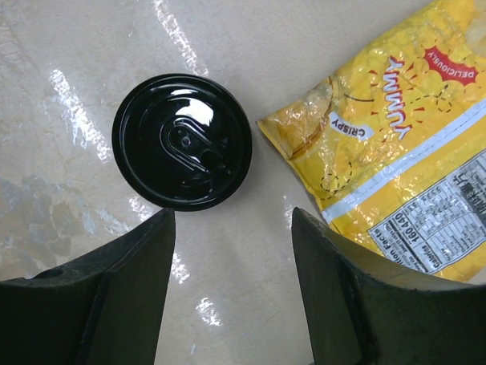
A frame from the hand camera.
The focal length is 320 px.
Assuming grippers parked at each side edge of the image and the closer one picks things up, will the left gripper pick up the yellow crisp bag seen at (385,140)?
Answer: no
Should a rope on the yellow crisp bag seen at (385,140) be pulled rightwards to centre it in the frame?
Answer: no
